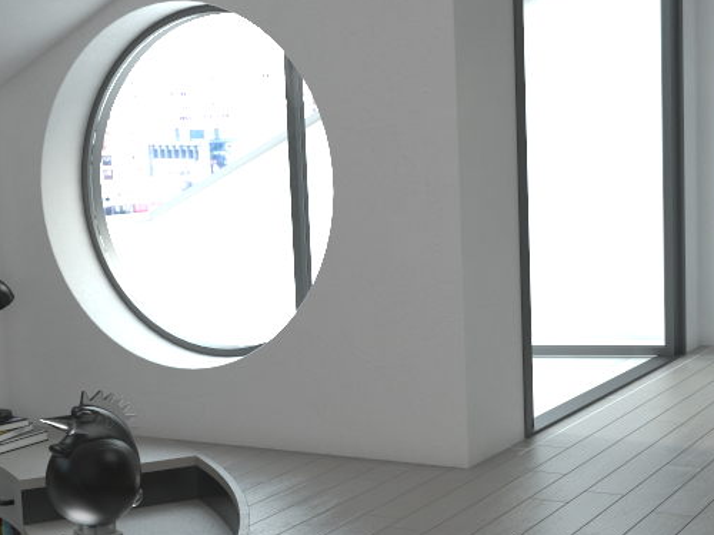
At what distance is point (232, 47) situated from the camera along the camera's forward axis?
35367 millimetres

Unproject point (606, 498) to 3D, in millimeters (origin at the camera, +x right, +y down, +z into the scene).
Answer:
(788, 736, 4075)

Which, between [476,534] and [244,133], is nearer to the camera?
[476,534]

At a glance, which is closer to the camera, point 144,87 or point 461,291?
point 461,291

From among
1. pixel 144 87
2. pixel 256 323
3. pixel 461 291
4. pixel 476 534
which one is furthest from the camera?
pixel 144 87

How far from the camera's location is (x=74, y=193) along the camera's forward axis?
220 inches

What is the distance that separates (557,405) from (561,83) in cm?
2362

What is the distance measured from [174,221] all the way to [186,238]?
1.37 ft

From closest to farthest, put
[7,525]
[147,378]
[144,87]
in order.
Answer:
[7,525] → [147,378] → [144,87]

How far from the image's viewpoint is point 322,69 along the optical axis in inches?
184

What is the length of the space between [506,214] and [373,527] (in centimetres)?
147

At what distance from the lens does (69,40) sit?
5.25m

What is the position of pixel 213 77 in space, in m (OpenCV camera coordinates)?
(-4.01, -5.29, 35.32)

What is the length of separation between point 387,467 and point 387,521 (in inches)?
27.3

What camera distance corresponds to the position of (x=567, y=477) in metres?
4.36

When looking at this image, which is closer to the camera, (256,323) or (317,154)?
(256,323)

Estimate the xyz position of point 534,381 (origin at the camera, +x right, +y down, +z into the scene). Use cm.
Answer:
(86, 55, 621)

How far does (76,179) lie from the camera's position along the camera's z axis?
5.60 meters

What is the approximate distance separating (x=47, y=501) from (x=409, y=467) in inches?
53.0

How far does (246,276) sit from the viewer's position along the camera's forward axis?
25.1 metres

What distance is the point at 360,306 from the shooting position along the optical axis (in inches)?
184

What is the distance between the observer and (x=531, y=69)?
1120 inches

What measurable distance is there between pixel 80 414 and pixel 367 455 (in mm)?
1148
